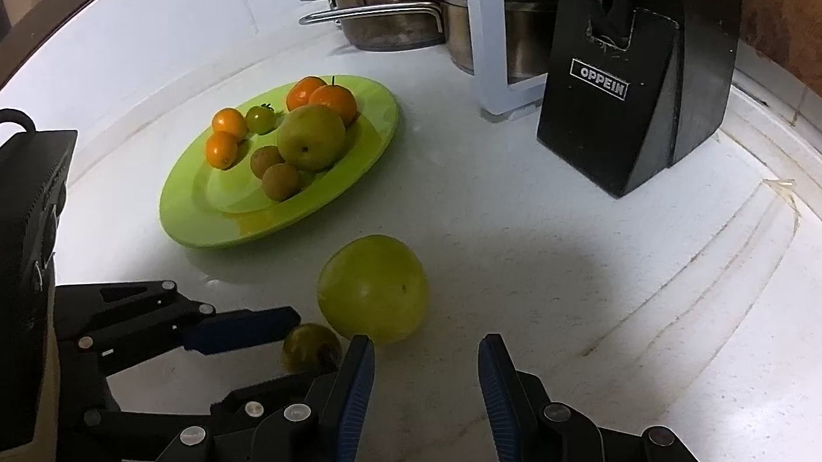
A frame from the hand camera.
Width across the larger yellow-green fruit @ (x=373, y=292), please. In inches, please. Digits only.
1.9

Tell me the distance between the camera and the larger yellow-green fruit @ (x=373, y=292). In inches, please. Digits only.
5.5

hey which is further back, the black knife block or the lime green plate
lime green plate

